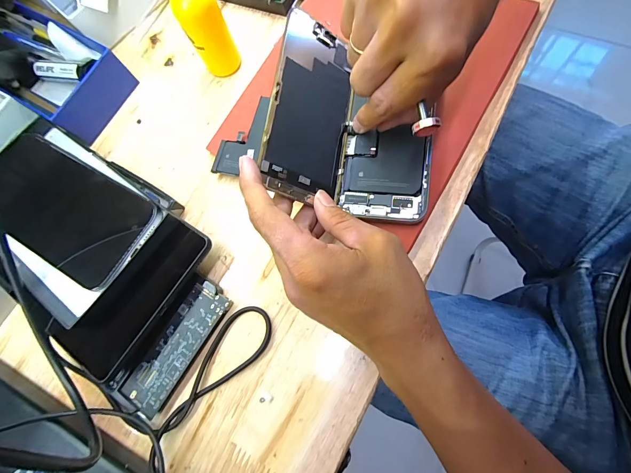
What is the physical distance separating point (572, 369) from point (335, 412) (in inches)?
9.95

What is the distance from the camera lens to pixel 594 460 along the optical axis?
0.976 feet

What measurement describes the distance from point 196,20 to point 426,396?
1.028ft

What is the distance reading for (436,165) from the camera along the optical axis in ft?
0.823

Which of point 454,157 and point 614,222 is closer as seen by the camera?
point 454,157

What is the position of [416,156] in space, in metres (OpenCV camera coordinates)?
(0.076, -0.060, 0.238)

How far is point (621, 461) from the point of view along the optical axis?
0.983ft

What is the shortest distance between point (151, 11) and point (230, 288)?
1.006 feet

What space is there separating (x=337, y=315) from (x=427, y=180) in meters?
0.127

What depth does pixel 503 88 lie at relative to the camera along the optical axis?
26.4 cm

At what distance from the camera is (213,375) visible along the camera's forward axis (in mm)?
236

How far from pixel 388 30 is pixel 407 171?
0.098 metres

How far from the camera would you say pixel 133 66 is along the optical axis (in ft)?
1.070

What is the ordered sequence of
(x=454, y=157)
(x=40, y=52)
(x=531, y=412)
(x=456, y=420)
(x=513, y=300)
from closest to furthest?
1. (x=456, y=420)
2. (x=454, y=157)
3. (x=531, y=412)
4. (x=40, y=52)
5. (x=513, y=300)

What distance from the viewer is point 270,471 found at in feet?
0.711

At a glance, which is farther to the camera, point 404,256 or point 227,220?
point 227,220

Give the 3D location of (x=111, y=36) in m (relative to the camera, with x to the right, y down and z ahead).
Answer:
(-0.210, -0.206, 0.327)

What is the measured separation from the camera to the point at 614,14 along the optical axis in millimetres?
1184

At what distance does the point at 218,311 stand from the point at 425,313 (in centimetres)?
14.9

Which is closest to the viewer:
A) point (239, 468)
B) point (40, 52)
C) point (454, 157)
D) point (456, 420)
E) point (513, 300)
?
point (456, 420)

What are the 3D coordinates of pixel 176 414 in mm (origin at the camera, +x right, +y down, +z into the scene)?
(-101, 129, 231)

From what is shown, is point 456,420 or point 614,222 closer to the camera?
point 456,420

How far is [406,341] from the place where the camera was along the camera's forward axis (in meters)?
0.175
